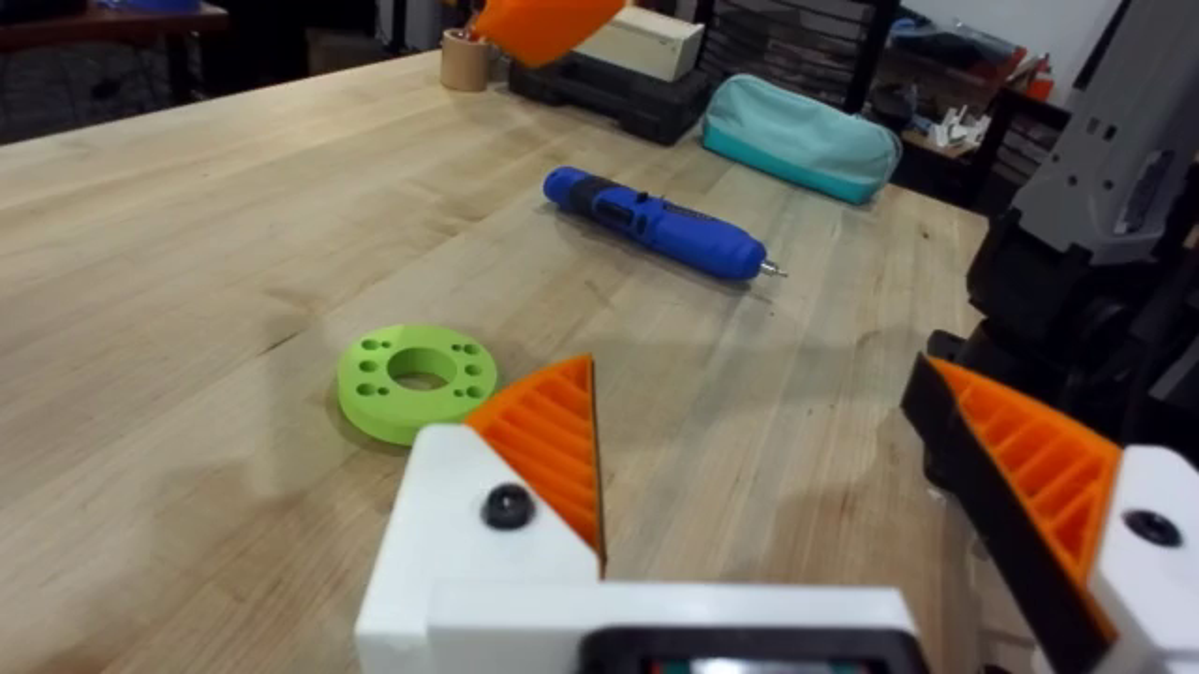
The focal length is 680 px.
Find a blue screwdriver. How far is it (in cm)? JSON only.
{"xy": [654, 221], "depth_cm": 57.8}
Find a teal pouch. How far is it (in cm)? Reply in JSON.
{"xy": [797, 130], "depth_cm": 81.2}
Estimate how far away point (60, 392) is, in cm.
34.2
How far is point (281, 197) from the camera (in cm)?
54.3
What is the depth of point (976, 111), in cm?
174.5
